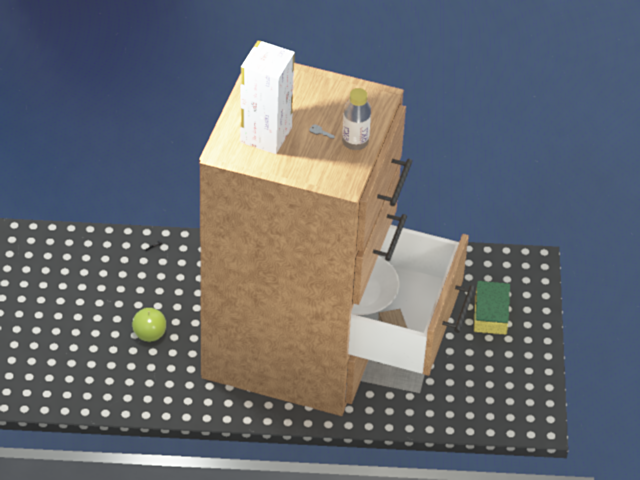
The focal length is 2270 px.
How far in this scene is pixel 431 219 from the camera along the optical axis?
5553 mm

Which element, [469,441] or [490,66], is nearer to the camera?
[469,441]

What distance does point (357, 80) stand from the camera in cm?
401.7

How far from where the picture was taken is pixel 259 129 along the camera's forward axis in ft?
12.676

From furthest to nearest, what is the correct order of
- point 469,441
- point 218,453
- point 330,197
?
point 218,453
point 469,441
point 330,197

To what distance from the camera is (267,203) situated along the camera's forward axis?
3.896m

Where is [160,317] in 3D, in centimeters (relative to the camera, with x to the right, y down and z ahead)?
(-30.5, 14.8, 434.8)

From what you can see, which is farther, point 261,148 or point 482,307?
point 482,307

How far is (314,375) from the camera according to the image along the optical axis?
13.807 feet

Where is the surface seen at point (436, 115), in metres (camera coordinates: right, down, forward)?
(0.297, -0.317, 5.789)

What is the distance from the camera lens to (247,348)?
4.211 metres

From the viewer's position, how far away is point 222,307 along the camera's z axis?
13.596ft

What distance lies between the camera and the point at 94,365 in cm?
433.3

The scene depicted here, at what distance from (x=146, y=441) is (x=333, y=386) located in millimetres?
976

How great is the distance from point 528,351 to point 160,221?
139.9 centimetres

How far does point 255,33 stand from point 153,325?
1.781 metres

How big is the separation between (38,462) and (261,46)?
0.816 meters
